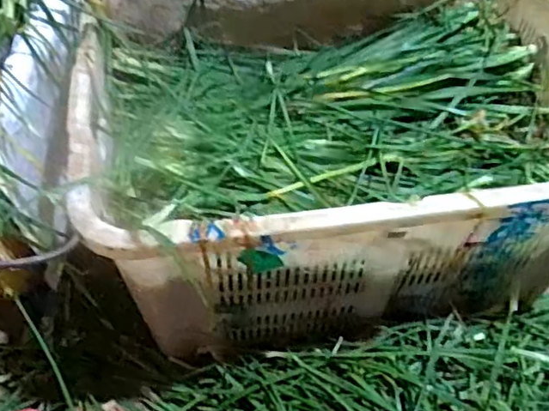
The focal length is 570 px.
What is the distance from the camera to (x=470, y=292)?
763mm

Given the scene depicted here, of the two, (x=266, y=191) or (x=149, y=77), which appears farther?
(x=149, y=77)

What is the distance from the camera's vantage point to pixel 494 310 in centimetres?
80.1

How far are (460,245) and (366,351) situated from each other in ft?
0.619

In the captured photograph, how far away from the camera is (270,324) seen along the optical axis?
748mm

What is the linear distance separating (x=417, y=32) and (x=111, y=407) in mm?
717

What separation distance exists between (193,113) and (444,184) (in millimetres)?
346

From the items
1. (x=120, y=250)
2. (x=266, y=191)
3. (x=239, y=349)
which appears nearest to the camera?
(x=120, y=250)

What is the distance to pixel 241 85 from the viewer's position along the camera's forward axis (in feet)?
2.803

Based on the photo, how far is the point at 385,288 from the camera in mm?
710

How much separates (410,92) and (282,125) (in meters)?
0.199

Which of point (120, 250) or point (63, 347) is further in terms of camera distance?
point (63, 347)

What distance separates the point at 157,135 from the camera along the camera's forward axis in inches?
28.08

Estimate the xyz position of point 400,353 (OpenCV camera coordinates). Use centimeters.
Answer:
(16.4, 19.5, 73.6)

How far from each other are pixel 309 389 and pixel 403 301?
0.169 metres

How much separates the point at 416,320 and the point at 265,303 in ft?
0.715

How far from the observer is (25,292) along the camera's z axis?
0.853 m

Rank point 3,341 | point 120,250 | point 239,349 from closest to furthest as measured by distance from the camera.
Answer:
point 120,250 < point 239,349 < point 3,341

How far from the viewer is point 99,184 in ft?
2.057

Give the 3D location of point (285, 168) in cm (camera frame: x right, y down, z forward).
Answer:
(1.3, -4.5, 71.1)

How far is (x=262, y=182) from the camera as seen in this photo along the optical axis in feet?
2.300

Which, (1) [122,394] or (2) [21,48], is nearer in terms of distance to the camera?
(2) [21,48]

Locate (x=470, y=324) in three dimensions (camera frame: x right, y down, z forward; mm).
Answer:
(267, 164, 774)
